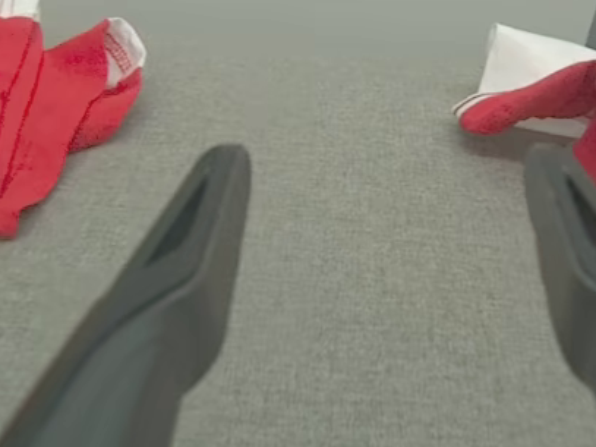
From the camera's point of view, is the point at <213, 405> or the point at <47, 277> farther away? -> point at <47, 277>
From the camera's point of view, is the point at <577, 236> or the point at <88, 41> farther away? -> point at <88, 41>
how far away is the point at <13, 156> from the point at <47, 277>
Report lengths in cm. Round it. -> 7
Could you check if the point at <13, 156> is closer to the camera than 10 centimetres? True or false? -> False.
What's the camera depth reading for the point at <440, 175>, in cm? Round it. -> 31
Please determine how far apart the point at <577, 236> and the point at <213, 405> are. Report lengths in cm. Round it. -> 16
